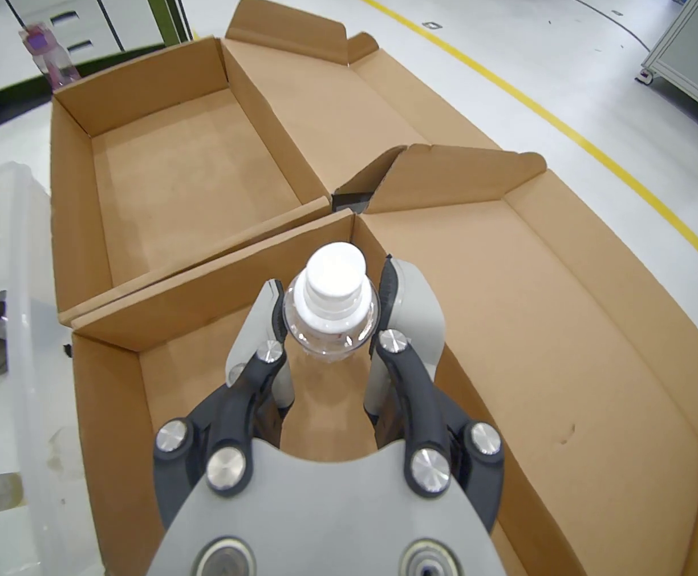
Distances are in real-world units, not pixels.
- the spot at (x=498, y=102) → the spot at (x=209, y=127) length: 1.650 m
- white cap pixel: (x=335, y=275)
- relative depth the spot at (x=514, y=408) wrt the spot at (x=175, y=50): -0.148 m
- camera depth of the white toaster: not in view
